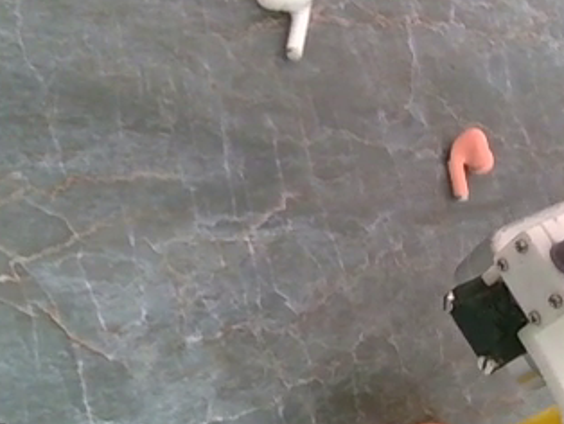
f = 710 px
Question: How far off is the spot at pixel x=406, y=309 from whoever took this picture?
Answer: ~27.9 centimeters

Question: Need depth of the spot at pixel x=175, y=17 from the camera.
Answer: ~24.0 centimeters

Question: Guess how far the spot at pixel x=54, y=415 is from the lens.
Answer: ~19.6 centimeters

Question: I want to know how far the spot at pixel x=365, y=385 is from the camera.
Answer: ~26.0 centimeters

Question: I need to know: is the spot at pixel x=489, y=394 over 20 centimeters from the camera? (yes/no)
Answer: yes

Question: I want to know how far the spot at pixel x=415, y=270 is from the camera.
Answer: ~28.6 centimeters

